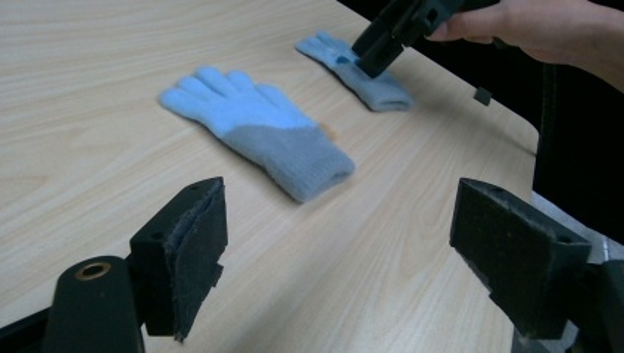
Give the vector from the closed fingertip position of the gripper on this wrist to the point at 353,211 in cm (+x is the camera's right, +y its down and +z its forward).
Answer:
(1.7, 1.5, 9.2)

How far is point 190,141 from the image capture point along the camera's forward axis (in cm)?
19.8

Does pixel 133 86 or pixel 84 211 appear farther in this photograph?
pixel 133 86

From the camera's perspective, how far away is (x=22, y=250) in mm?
129

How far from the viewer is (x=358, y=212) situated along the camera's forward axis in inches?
8.12

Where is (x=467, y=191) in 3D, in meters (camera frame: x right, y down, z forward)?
(0.045, 0.004, 0.091)

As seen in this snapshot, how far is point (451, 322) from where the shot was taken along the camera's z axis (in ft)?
0.57

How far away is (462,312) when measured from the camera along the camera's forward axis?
18.0 centimetres

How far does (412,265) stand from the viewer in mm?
191

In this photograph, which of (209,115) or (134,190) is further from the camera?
(209,115)

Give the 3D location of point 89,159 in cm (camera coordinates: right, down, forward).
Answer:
(-11.7, -0.9, 16.6)

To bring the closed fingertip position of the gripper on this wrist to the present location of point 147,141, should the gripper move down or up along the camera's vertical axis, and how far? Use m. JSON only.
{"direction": "up", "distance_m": 0.028}

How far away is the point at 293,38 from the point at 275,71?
7.9 cm

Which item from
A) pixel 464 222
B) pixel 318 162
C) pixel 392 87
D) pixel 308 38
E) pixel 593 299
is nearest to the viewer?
pixel 593 299

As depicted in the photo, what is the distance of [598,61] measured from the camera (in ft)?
0.85

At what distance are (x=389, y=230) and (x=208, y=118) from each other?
0.447 feet

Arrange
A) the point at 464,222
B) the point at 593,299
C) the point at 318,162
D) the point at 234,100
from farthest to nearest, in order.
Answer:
the point at 234,100, the point at 318,162, the point at 464,222, the point at 593,299

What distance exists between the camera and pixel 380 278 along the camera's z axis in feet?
0.58

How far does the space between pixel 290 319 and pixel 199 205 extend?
3.56 inches

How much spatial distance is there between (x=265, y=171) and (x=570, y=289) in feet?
0.53

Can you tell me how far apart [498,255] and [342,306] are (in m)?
0.10

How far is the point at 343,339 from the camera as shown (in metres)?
0.15

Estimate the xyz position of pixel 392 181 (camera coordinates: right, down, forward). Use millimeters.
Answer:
(60, 4, 239)

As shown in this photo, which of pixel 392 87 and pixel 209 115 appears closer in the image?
pixel 209 115

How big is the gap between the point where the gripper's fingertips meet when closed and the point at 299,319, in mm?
70

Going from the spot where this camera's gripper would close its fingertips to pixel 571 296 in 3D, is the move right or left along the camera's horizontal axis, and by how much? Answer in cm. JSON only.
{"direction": "right", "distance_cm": 4.6}

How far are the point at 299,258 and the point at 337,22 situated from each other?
357 millimetres
